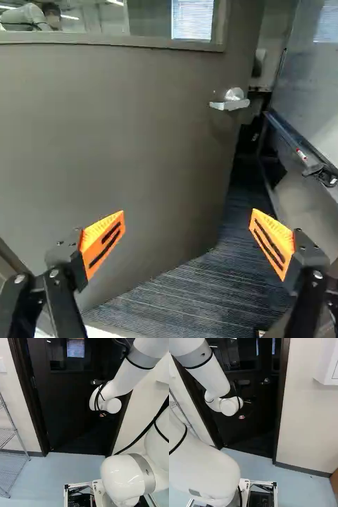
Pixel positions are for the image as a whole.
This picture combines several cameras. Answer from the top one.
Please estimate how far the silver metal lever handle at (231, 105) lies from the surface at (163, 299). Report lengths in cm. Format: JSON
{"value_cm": 105.7}

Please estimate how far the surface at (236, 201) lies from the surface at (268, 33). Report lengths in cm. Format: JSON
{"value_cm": 269.4}

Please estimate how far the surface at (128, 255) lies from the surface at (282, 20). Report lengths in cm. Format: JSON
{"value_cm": 355.7}

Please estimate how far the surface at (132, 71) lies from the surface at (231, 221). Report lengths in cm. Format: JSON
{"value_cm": 129.8}

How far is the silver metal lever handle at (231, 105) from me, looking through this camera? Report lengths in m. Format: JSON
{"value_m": 0.578}

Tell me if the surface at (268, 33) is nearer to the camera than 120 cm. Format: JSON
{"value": false}

